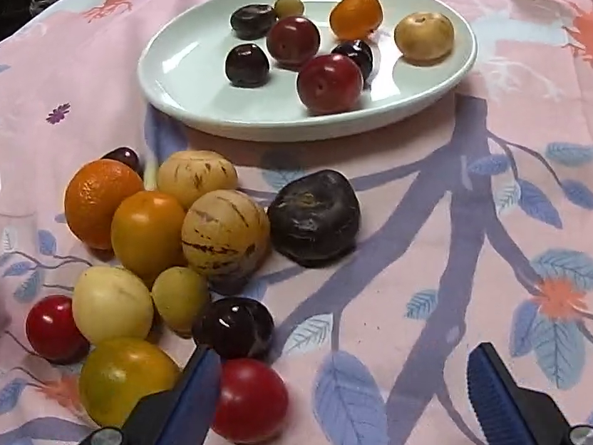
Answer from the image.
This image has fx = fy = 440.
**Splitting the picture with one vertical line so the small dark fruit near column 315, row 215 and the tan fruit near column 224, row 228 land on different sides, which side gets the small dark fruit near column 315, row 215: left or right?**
Right.

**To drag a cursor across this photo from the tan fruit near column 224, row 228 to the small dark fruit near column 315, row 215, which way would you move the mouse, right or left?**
Right.

